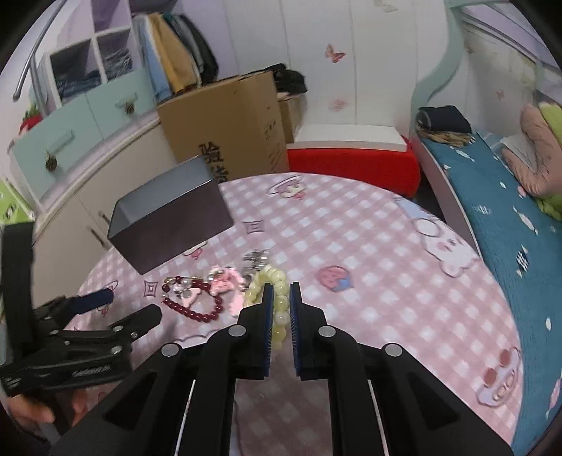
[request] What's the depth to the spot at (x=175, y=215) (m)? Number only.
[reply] 0.210
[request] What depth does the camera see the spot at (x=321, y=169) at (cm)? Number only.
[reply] 117.8
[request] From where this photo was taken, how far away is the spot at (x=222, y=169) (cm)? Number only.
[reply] 89.0
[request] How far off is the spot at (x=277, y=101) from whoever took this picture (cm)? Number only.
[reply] 88.6
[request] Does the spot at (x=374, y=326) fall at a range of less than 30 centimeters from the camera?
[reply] Yes.
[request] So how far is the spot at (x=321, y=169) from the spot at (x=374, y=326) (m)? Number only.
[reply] 1.129
